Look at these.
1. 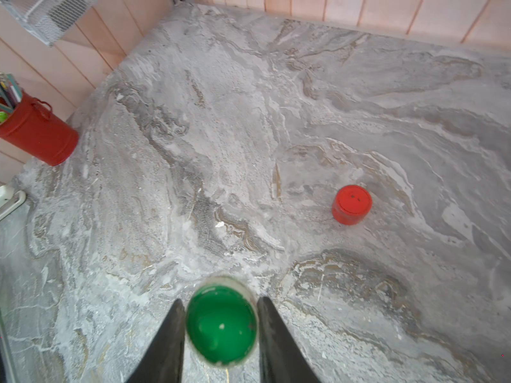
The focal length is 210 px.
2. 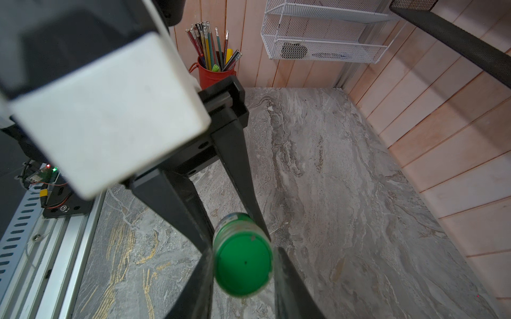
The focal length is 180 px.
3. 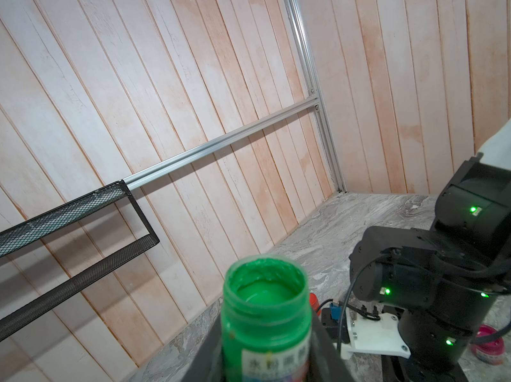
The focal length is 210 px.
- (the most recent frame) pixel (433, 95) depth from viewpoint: 56 cm
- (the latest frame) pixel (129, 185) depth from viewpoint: 49 cm
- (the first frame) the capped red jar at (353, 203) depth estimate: 24 cm
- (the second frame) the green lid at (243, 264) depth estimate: 9 cm
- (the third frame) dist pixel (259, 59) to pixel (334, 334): 72 cm
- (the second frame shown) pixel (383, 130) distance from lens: 56 cm
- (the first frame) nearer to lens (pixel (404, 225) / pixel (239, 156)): Pixel (404, 225)
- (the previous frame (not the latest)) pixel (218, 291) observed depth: 29 cm
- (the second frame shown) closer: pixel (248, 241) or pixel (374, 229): Pixel (248, 241)
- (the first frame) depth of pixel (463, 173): 27 cm
